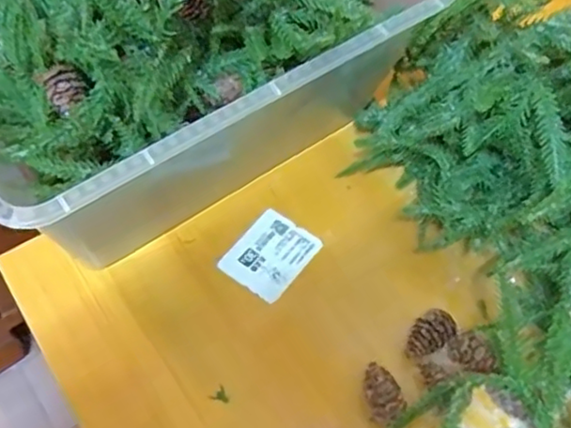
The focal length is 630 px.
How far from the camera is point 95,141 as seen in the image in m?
0.367

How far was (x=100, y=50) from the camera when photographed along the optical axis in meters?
0.348

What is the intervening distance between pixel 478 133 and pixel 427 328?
126mm

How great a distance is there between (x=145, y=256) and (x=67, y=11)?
6.53 inches

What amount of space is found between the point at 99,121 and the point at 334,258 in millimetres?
186

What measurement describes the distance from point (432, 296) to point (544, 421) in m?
0.118

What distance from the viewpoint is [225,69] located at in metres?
0.390

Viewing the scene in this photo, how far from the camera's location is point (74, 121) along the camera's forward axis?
1.143 ft

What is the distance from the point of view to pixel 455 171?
1.361 feet

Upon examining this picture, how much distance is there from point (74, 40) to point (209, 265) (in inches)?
6.65

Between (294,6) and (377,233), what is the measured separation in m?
0.168

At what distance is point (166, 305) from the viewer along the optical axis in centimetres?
44.3

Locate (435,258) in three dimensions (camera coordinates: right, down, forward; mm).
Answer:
(105, 31, 436)

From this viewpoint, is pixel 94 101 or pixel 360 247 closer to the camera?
pixel 94 101

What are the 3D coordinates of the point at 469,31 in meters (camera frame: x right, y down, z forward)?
(0.116, -0.116, 0.395)

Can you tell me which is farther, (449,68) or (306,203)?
(306,203)

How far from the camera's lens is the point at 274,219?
44.8 cm

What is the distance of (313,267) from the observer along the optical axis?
1.474 feet

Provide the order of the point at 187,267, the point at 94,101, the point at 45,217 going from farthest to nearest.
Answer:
the point at 187,267, the point at 94,101, the point at 45,217

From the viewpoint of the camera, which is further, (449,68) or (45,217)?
(449,68)

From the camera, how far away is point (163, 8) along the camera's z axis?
1.049ft

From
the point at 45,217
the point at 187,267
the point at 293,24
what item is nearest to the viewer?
the point at 45,217

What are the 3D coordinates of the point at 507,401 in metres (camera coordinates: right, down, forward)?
(0.129, 0.109, 0.360)
